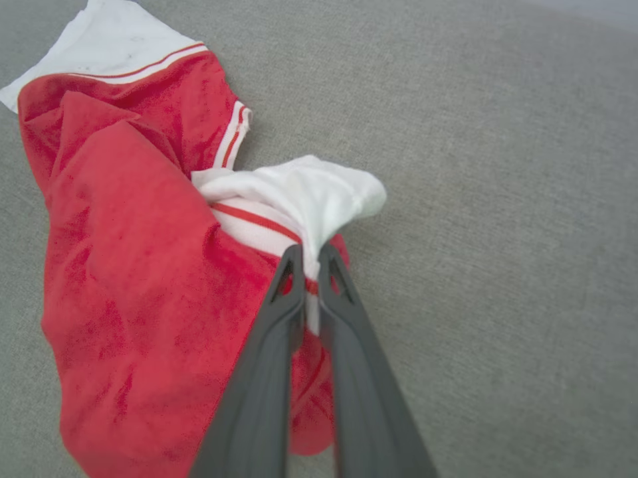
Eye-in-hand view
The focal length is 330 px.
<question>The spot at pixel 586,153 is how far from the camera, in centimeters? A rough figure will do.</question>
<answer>It's roughly 20 centimeters from the lens.</answer>
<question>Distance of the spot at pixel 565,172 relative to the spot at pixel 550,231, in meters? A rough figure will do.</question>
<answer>Best guess: 0.04 meters.</answer>
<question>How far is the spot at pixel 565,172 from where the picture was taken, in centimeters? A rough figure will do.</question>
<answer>20 centimeters or so.</answer>
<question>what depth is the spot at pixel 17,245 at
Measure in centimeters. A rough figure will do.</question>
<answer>It's roughly 20 centimeters from the lens.</answer>
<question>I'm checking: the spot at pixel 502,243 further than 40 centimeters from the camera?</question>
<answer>no</answer>
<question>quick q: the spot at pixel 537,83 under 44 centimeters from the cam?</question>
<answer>yes</answer>
